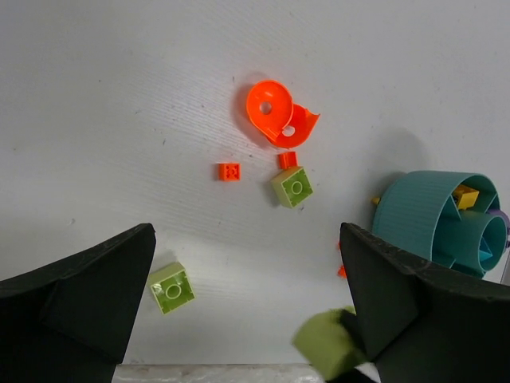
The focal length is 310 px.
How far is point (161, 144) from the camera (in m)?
0.264
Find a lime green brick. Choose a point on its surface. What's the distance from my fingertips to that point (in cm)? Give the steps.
Where the fingertips would meet: pixel (244, 230), depth ≈ 14.9 cm
Lime green brick: pixel (169, 283), depth ≈ 26.4 cm
Ahead = object depth − fingertip depth = 26.4 − 14.9 = 11.5 cm
Right of the fingertips ≈ -6.9 cm
Down from the fingertips ≈ 5.8 cm
Distance = √(ahead² + right² + down²) = √(11.5² + (-6.9)² + 5.8²) = 14.6 cm
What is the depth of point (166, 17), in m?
0.252
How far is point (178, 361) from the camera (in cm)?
30.0
